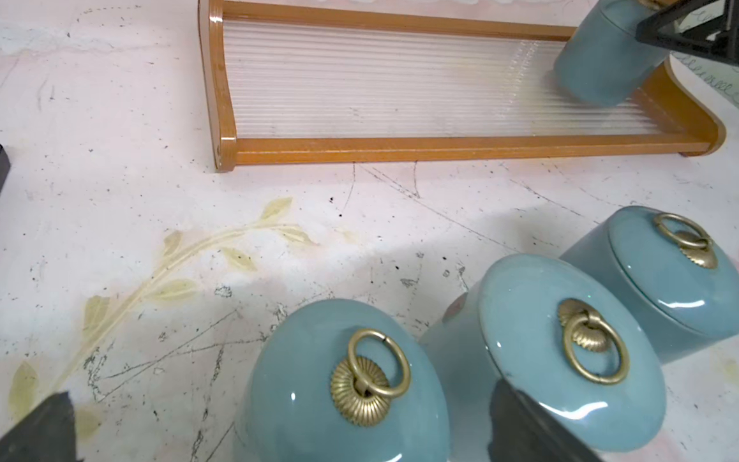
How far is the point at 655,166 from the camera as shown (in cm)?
48.4

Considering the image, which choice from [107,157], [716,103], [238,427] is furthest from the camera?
[716,103]

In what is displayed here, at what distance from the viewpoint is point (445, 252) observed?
33.0 centimetres

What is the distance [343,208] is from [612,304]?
164 millimetres

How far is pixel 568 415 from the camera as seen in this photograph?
0.616 feet

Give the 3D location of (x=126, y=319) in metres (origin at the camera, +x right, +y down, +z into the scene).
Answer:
(-0.134, 0.046, 0.223)

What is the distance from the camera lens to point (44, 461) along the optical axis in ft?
0.255

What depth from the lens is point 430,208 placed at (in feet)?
1.142

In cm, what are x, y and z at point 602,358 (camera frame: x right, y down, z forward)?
(8.9, 4.5, 19.8)

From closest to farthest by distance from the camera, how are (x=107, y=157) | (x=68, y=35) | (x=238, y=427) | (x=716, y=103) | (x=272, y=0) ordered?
(x=238, y=427), (x=107, y=157), (x=68, y=35), (x=272, y=0), (x=716, y=103)

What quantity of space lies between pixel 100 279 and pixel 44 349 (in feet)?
0.139

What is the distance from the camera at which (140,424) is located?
20.3cm

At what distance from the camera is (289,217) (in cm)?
29.6

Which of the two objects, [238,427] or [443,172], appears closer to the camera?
[238,427]

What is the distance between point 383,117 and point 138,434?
28.9 cm

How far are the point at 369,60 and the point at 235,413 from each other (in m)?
0.325

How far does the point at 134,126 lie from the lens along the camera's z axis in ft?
0.945

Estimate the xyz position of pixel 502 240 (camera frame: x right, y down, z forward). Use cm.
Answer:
(9.7, 0.4, 35.7)

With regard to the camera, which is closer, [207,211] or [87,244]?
[87,244]

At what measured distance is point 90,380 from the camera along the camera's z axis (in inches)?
7.98

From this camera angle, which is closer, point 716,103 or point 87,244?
point 87,244

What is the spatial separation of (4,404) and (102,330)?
50mm
